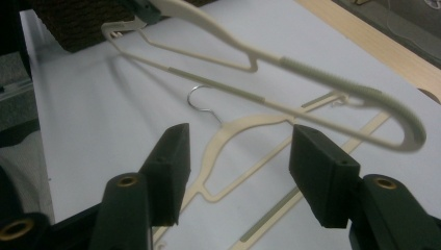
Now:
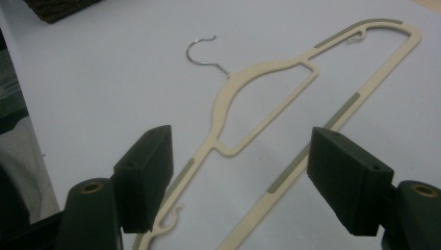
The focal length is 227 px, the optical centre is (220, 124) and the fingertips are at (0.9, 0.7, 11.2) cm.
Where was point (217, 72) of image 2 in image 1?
[212, 120]
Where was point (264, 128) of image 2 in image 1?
[246, 179]
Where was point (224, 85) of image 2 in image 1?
[216, 133]
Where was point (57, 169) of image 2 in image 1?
[60, 194]
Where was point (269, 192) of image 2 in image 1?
[241, 240]
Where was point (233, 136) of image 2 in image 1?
[217, 184]
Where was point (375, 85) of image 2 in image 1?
[349, 150]
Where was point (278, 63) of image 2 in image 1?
[267, 117]
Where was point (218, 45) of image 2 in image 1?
[216, 95]
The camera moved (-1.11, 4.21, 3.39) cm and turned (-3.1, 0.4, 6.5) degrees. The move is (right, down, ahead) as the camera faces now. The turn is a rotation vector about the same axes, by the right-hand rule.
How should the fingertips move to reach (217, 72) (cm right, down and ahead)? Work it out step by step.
Same point in image 1: (212, 120)
Lens distortion: small
Corrected for the turn = (212, 120) rotated by (3.1, -0.4, -6.5) degrees = (209, 109)
Shift in y = 109 - 72 = 37 px
Pixels from centre = 109 - 124 = -15 px
Depth = (focal length * move down - pixels from centre * move ahead) / shift = (227 * 4.21 - (-15) * 3.39) / 37 = (955.67 - (-50.85)) / 37 = 1006.52 / 37 = 27.2 cm
Right of the camera = (x - centre x) * depth / focal length = (217 - 220) * 27.2 / 227 = -0.4 cm
Down from the camera = (y - centre y) * depth / focal length = (72 - 124) * 27.2 / 227 = -6.2 cm
Offset = (right, down, depth) - fingertips = (-0.4, -6.2, 27.2) - (0.9, 0.7, 11.2) = (-1.3, -6.9, 16.0) cm
Between the fingers? no
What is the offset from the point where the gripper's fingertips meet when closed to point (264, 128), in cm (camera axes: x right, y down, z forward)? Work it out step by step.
Same point in image 1: (246, 179)
Lens distortion: small
Corrected for the turn = (246, 179) rotated by (3.1, -0.4, -6.5) degrees = (249, 163)
Shift in y = 163 - 128 = 35 px
Pixels from centre = 163 - 124 = 39 px
Depth = (focal length * move down - pixels from centre * move ahead) / shift = (227 * 4.21 - 39 * 3.39) / 35 = (955.67 - 132.21) / 35 = 823.46 / 35 = 23.5 cm
Right of the camera = (x - centre x) * depth / focal length = (264 - 220) * 23.5 / 227 = 4.6 cm
Down from the camera = (y - centre y) * depth / focal length = (128 - 124) * 23.5 / 227 = 0.4 cm
Offset = (right, down, depth) - fingertips = (4.6, 0.4, 23.5) - (0.9, 0.7, 11.2) = (3.7, -0.3, 12.3) cm
Between the fingers? no
